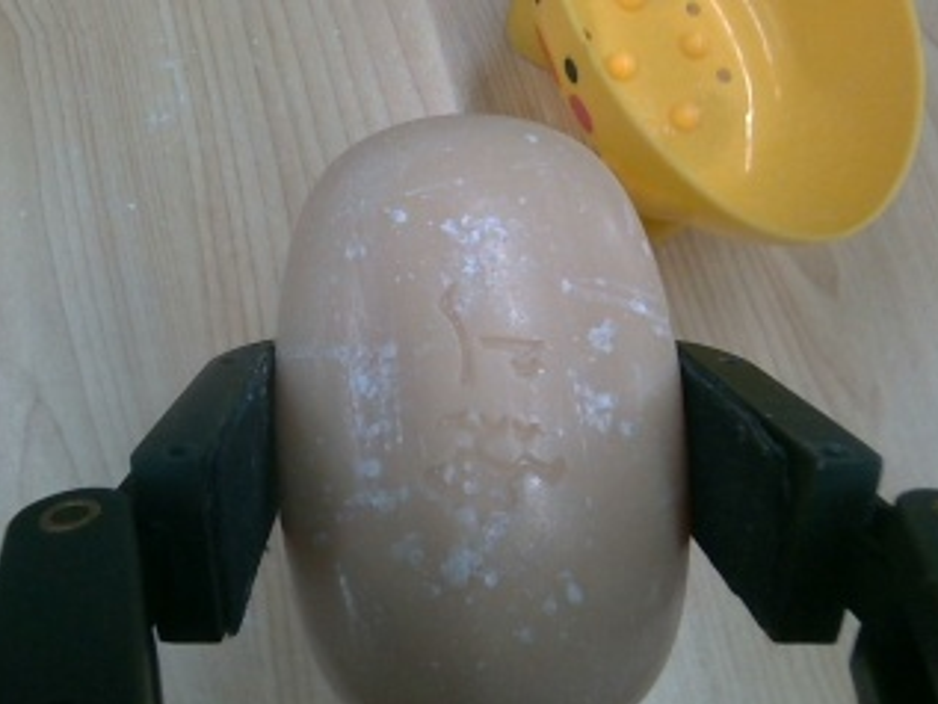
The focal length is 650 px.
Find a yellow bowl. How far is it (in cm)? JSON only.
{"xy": [747, 99], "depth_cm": 16.7}
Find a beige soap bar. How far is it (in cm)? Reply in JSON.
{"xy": [480, 442], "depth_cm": 6.8}
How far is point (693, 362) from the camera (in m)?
0.086
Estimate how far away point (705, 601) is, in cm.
16.9
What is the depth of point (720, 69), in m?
0.168
